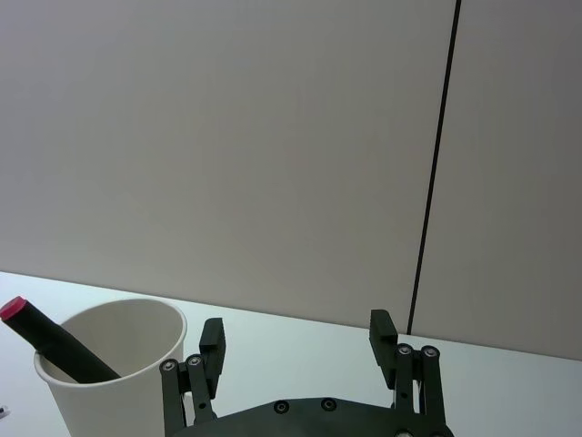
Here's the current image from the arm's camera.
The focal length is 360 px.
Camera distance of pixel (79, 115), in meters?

0.414

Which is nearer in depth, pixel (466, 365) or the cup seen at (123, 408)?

cup seen at (123, 408)

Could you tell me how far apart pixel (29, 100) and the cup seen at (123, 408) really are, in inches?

15.5

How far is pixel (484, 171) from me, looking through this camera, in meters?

0.329

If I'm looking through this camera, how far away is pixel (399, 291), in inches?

15.7

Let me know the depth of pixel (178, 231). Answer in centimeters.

44.2

